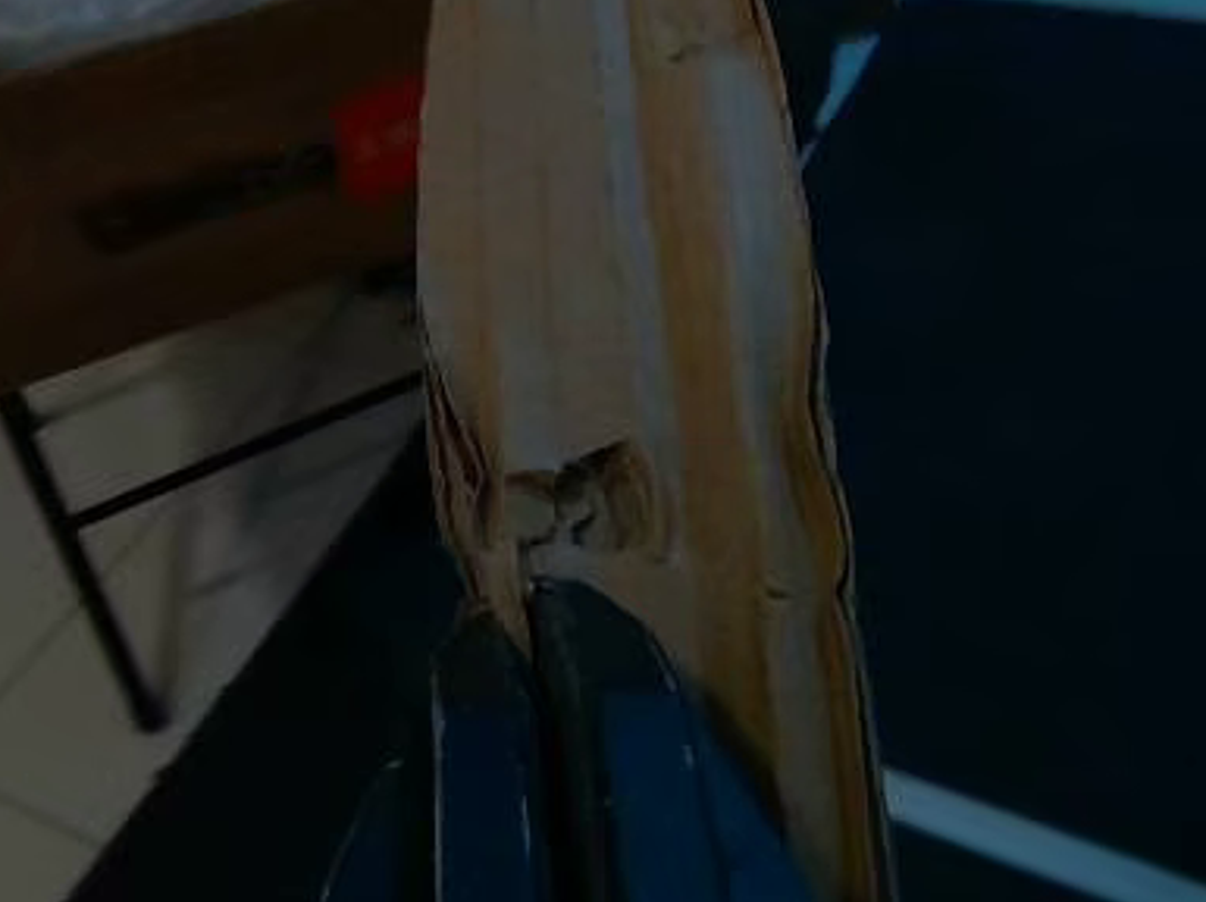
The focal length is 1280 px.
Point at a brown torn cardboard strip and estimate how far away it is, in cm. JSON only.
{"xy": [612, 242], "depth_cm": 12.9}
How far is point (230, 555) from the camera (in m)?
1.10
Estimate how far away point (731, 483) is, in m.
0.12
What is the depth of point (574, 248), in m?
0.13
